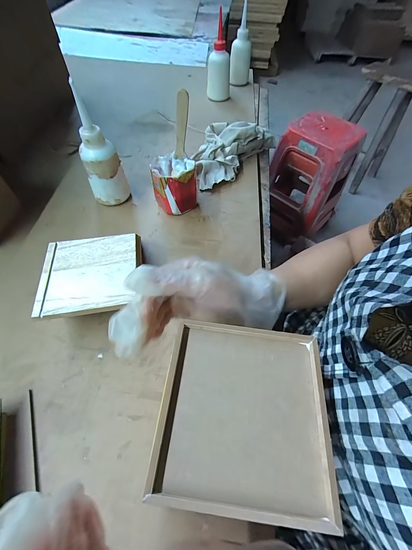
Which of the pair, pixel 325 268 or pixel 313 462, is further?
pixel 325 268

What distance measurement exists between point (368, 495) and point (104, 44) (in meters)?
1.559

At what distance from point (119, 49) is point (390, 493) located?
1.534 metres

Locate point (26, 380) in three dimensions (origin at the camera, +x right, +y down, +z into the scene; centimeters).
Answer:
(-20.0, 11.7, 26.5)

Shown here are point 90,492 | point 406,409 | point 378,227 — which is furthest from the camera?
point 378,227

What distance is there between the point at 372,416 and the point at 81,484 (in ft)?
0.823

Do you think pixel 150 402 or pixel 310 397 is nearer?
pixel 310 397

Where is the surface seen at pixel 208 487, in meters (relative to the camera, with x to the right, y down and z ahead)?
(0.002, 0.128, 0.143)

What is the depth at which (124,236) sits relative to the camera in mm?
312

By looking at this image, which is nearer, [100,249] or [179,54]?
[100,249]

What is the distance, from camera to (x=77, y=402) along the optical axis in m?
0.256

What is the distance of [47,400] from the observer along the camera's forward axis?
10.07 inches

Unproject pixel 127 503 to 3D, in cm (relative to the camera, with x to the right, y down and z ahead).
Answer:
(-7.0, 20.4, 21.2)

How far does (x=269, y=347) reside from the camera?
0.191 m

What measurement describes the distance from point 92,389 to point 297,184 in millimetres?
1497

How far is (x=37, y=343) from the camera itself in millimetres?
288

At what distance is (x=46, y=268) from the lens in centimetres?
28.1

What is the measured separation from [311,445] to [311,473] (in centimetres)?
1.5

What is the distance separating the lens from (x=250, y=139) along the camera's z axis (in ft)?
1.515

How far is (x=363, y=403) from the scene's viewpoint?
0.164 m

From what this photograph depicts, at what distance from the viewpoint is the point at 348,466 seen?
0.552ft

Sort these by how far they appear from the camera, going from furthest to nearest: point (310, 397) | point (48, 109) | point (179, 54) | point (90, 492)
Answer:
point (179, 54) > point (48, 109) > point (90, 492) > point (310, 397)

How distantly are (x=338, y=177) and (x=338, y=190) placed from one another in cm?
13.0
